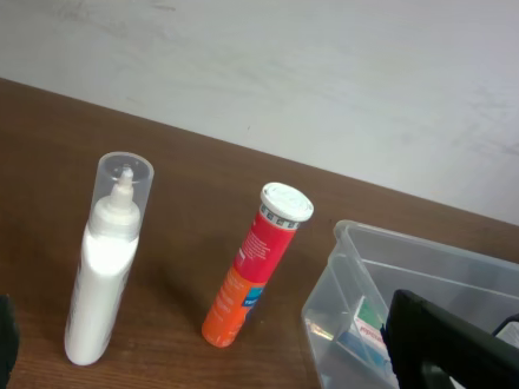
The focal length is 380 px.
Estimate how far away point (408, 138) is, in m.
0.66
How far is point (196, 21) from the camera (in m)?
0.55
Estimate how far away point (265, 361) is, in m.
0.30
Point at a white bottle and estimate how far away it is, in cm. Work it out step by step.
Location: (126, 171)
Endpoints: (82, 254), (130, 264)
Size in the image = √((130 - 82)² + (264 - 254)²) = 49 px
Actual size ≈ 2.6 cm
Depth = focal length × actual size / size in the image = 380 × 2.6 / 49 = 20.2 cm
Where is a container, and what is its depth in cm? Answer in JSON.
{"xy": [485, 288], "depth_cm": 35.0}
